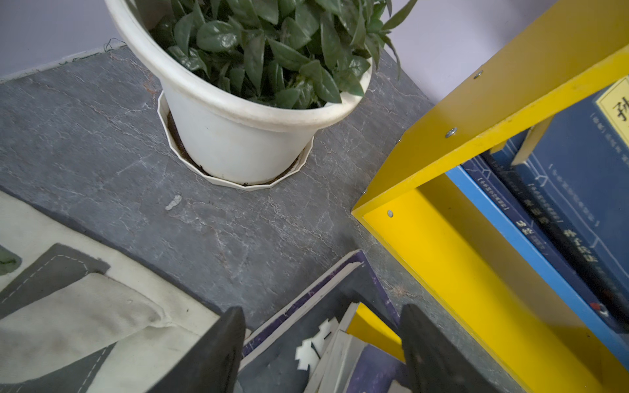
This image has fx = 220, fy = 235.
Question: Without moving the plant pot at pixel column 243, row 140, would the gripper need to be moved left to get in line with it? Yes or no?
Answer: Yes

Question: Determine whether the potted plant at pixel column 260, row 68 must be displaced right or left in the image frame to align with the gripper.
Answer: Right

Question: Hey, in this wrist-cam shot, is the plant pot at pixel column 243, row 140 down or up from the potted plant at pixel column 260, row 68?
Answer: Down

